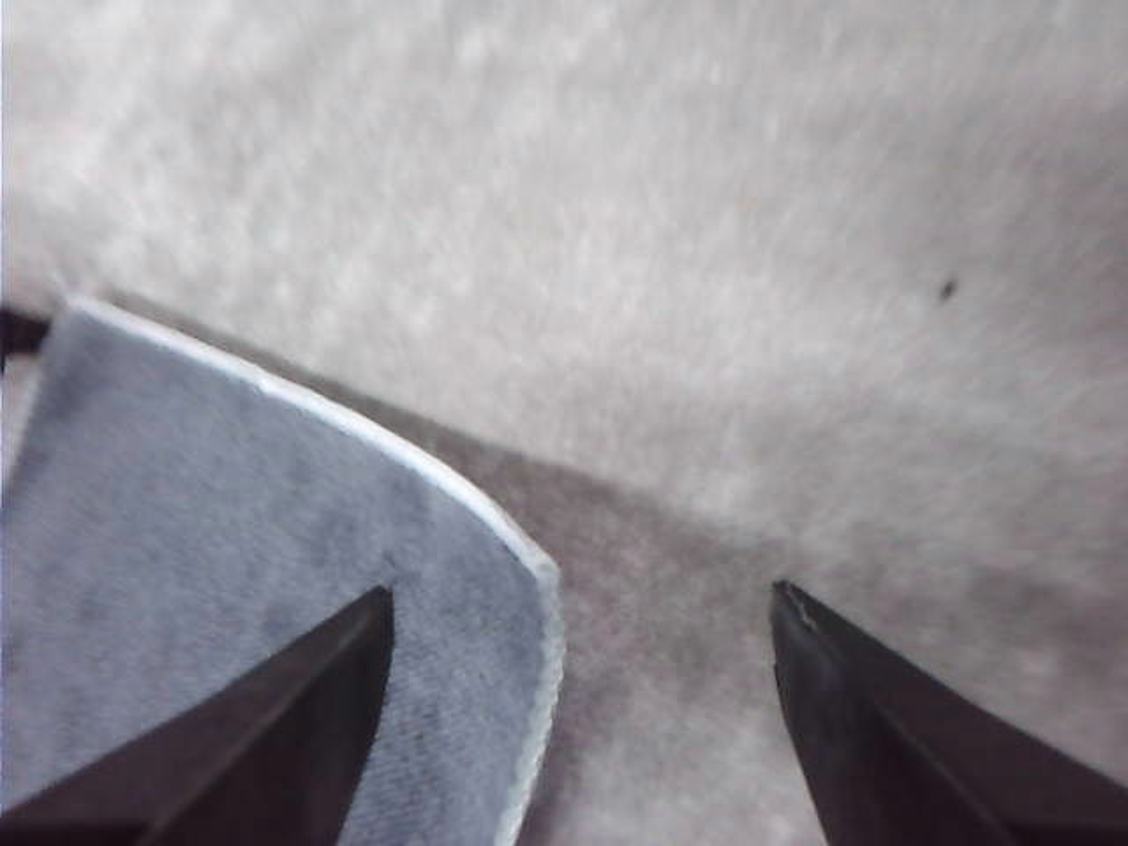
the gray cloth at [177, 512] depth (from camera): 23.2 centimeters.
